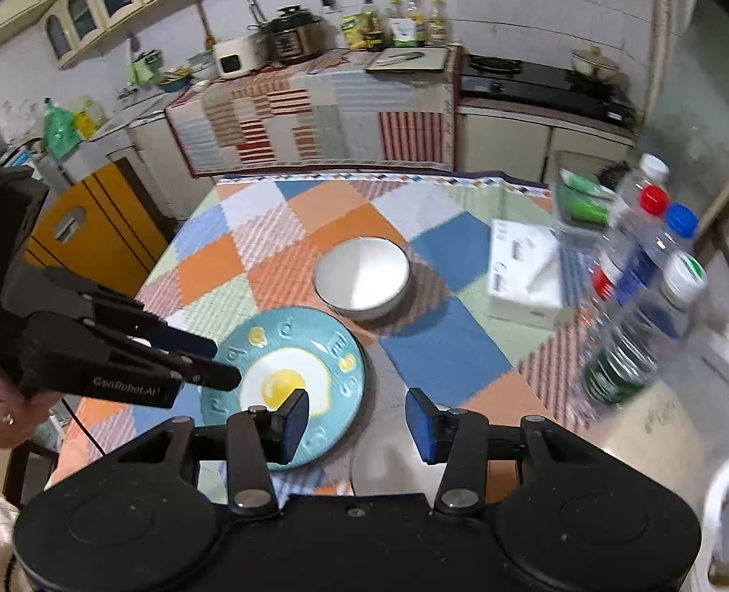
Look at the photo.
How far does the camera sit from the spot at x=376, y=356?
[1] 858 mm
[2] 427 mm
2
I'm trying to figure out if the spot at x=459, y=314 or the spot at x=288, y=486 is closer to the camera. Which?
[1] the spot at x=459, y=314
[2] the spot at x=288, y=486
2
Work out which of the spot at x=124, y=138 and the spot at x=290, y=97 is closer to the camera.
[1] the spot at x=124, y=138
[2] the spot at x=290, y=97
2
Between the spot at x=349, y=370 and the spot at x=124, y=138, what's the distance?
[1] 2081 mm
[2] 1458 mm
1
